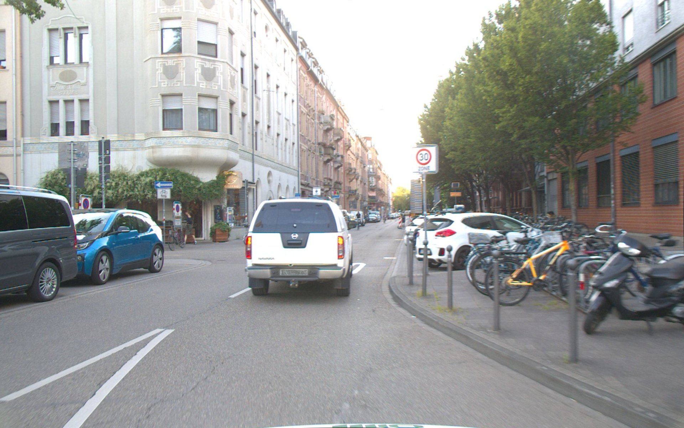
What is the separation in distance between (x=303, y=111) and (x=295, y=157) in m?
5.51

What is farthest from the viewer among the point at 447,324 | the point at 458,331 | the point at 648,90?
the point at 648,90

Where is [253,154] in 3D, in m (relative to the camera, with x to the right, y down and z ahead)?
(-6.13, -3.44, 37.43)

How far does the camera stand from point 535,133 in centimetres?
2325

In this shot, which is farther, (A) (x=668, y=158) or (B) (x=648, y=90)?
(B) (x=648, y=90)

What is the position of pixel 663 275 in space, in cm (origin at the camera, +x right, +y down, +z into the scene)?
(356, 70, 649)

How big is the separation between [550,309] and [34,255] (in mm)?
8175

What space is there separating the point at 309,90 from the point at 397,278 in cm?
4860

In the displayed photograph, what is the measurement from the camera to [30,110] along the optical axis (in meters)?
30.6

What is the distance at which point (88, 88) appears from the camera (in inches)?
1188

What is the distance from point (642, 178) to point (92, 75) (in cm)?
2706

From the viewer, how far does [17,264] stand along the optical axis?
9077mm

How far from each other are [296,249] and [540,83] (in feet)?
49.6

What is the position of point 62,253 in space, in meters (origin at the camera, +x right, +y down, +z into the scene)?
(-5.16, 0.74, 10.42)

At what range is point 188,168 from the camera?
1157 inches

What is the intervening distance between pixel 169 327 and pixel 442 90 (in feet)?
133

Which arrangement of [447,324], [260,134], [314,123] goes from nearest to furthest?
[447,324] → [260,134] → [314,123]

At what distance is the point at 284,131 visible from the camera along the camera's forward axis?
155ft

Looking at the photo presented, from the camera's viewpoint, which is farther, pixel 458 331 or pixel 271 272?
pixel 271 272

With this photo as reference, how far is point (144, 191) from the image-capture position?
1127 inches

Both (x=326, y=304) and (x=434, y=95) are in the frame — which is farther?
(x=434, y=95)

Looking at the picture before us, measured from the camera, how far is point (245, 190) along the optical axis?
120ft

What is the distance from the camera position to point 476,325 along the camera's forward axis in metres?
7.41
